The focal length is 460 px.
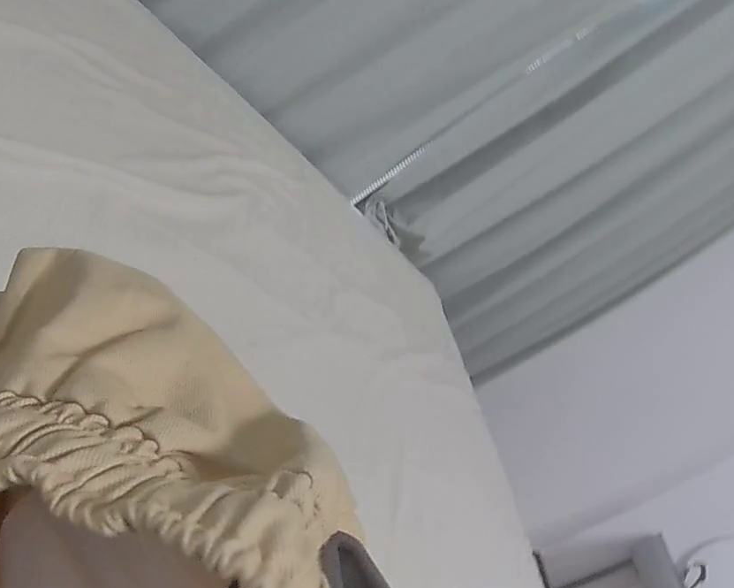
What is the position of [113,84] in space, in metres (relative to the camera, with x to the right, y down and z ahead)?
(-0.358, -0.307, 0.562)

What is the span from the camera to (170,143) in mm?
615

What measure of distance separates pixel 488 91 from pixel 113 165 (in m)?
1.09

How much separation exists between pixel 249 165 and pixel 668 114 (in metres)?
1.42

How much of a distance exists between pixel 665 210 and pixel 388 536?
70.77 inches

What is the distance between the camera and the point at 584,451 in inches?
81.55

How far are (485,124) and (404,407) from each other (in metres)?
0.90

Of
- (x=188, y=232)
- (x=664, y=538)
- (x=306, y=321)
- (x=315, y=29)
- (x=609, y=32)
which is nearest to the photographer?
(x=188, y=232)

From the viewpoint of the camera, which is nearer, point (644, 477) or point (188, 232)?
point (188, 232)

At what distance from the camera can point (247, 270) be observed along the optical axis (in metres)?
0.62

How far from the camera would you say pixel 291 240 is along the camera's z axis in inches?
32.50

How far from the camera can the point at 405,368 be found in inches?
39.03

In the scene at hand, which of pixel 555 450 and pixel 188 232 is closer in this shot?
pixel 188 232

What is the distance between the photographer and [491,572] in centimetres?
80.2

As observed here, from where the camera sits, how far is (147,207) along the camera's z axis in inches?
19.28

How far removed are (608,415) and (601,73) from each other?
5.040ft

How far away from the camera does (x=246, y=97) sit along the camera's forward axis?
1.12 m

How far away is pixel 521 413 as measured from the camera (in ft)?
7.36

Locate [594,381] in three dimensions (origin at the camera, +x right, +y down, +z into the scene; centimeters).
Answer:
(111.5, 41.7, 212.5)

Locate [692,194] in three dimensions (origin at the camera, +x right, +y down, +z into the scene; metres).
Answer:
(1.362, -0.406, 1.696)

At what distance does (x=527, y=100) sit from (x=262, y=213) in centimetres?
93.6

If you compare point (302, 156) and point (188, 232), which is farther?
point (302, 156)

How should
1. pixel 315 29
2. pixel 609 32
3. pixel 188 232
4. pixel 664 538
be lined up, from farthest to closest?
pixel 664 538 > pixel 609 32 > pixel 315 29 > pixel 188 232
